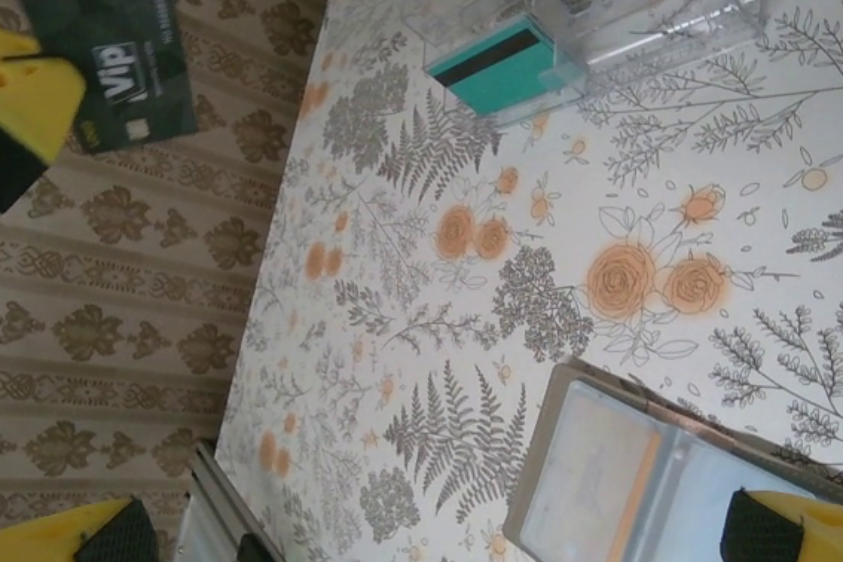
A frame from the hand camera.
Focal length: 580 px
Question: Tell me the up/down offset of the dark card at pixel (113, 27) relative to the end effector's line of sight in the wrist image. Roughly is fine.
Answer: up: 74 mm

Question: Should the hand be moved left or right to match up with the dark card at pixel (113, 27)?
Answer: left

Question: Give the depth of the dark card at pixel (113, 27) relative to the camera. Roughly is fine.
Answer: 240 mm

